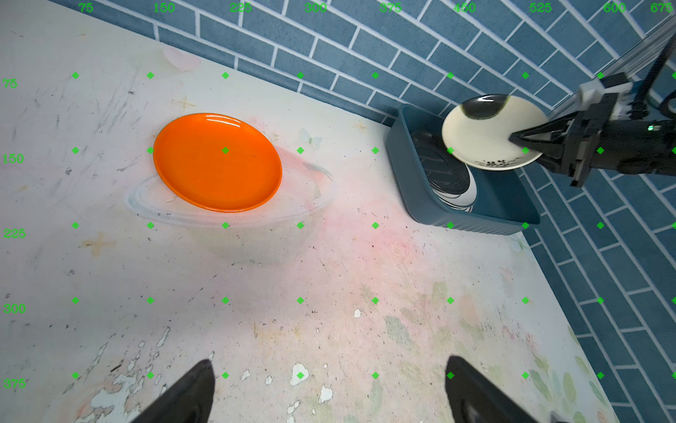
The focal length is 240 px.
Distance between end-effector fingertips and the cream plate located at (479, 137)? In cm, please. 45.0 cm
